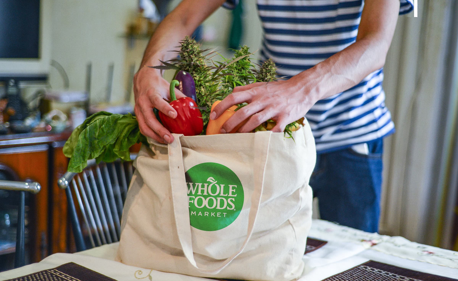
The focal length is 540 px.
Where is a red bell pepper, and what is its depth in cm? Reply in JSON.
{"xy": [183, 115], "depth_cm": 93.7}
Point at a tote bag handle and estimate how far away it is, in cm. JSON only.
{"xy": [183, 195], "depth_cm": 91.1}
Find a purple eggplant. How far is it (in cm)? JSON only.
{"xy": [186, 84], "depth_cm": 98.8}
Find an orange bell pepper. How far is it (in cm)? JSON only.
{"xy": [221, 120], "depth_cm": 92.7}
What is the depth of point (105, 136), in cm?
102.9
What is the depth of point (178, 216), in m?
0.905
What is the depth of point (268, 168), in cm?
88.6
